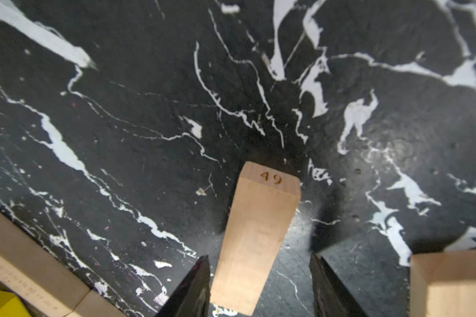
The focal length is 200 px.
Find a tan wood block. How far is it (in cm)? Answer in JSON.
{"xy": [267, 191], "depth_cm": 7.5}
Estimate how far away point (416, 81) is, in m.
0.067
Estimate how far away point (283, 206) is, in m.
0.077
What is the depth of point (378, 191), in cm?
8.4
